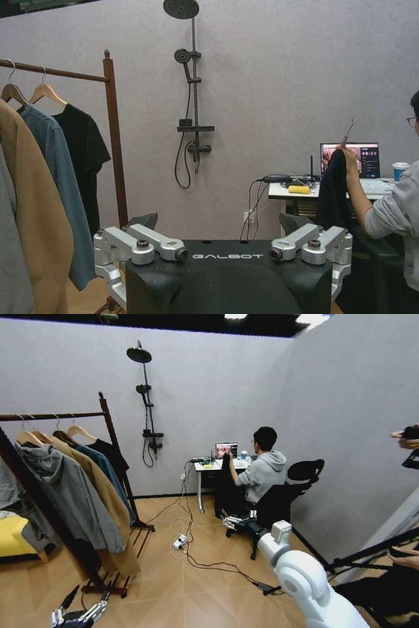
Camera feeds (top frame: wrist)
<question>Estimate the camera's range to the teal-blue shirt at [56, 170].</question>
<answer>86.9 centimetres</answer>
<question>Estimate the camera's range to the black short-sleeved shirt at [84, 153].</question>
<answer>100.2 centimetres</answer>
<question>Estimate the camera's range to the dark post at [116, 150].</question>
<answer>137.1 centimetres</answer>
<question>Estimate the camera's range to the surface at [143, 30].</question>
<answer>206.4 centimetres</answer>
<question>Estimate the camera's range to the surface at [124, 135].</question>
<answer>224.3 centimetres</answer>
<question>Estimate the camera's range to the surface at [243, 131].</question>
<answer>197.6 centimetres</answer>
